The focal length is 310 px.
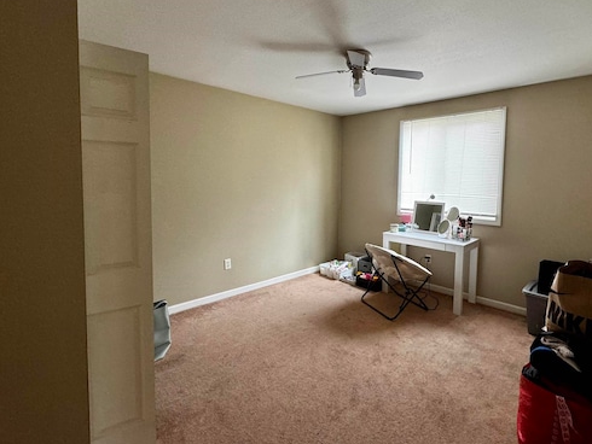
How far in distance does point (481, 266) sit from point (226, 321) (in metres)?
2.75

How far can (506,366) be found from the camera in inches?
87.8

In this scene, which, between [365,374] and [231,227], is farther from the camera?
[231,227]

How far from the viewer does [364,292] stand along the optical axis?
149 inches

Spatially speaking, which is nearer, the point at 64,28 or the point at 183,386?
the point at 64,28

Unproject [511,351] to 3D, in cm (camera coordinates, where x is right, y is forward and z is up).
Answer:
(174, 241, -103)

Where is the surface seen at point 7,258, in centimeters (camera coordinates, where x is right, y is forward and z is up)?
(-61, 75, -7)

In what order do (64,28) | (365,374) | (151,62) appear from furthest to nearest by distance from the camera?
(151,62)
(365,374)
(64,28)

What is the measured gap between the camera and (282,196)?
4.12 m

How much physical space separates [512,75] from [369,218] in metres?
2.46

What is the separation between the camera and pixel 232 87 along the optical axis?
132 inches

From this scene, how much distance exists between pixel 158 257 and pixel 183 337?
2.66ft

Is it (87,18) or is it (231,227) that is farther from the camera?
(231,227)

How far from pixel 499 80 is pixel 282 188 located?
8.84 feet

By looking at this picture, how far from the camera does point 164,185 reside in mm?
3200

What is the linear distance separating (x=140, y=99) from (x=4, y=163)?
0.91 m

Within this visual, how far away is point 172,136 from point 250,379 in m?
2.31

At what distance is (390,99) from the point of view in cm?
354

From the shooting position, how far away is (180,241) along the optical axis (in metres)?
3.36

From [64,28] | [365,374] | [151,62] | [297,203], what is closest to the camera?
[64,28]

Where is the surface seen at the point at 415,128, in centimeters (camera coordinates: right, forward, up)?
(156, 380, 122)

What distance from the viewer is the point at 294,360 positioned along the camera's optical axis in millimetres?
2456

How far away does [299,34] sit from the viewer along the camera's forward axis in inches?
79.2
